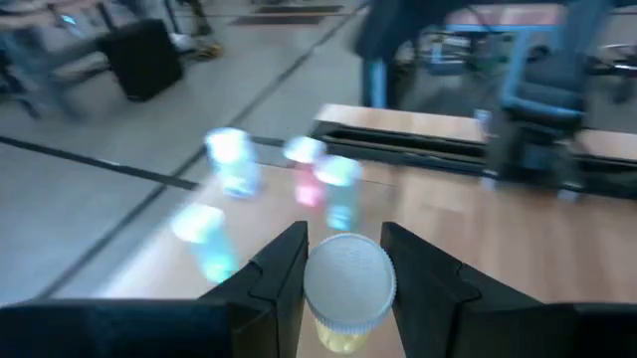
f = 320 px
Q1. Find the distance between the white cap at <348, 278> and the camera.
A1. Approximately 8.7 centimetres

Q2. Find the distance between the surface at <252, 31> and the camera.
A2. Approximately 403.3 centimetres

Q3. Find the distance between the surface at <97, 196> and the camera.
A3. Approximately 191.8 centimetres

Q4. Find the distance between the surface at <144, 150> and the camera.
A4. Approximately 227.3 centimetres

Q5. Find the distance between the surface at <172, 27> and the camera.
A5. Approximately 359.1 centimetres

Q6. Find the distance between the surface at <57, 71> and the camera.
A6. Approximately 292.6 centimetres

